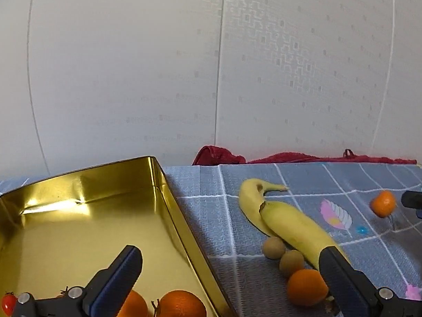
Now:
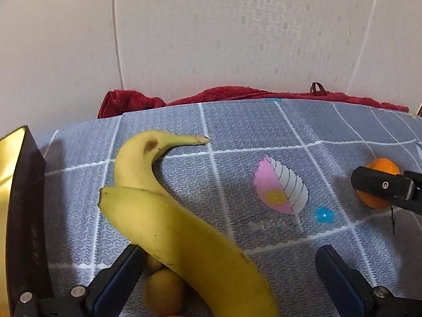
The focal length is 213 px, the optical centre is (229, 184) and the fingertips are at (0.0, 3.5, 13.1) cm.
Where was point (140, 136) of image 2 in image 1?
[251, 181]
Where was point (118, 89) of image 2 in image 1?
[213, 145]
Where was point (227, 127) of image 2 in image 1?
[297, 181]
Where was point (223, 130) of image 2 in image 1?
[295, 182]
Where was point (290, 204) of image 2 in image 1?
[343, 224]
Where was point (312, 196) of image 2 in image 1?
[354, 220]
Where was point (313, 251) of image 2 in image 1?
[359, 247]
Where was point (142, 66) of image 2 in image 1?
[233, 131]
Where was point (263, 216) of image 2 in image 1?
[330, 230]
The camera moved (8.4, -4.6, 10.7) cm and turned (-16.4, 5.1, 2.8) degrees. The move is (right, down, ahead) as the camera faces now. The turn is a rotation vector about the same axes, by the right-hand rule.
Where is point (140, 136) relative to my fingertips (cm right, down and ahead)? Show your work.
Match in image 1: (251, 181)
Lens distortion: too large to triangulate
Depth ≈ 17.9 cm
Right of the camera ≈ -8.2 cm
Down from the camera ≈ -4.3 cm
Offset = (right, down, depth) − fingertips = (-8.2, -4.3, 17.9) − (0.0, 3.5, 13.1) = (-8.2, -7.8, 4.8) cm
Between the fingers? no
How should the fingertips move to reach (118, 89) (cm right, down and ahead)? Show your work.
Match in image 1: (213, 145)
Lens distortion: too large to triangulate
Depth ≈ 24.6 cm
Right of the camera ≈ -15.4 cm
Down from the camera ≈ -13.2 cm
Offset = (right, down, depth) − fingertips = (-15.4, -13.2, 24.6) − (0.0, 3.5, 13.1) = (-15.4, -16.7, 11.5) cm
Between the fingers? no
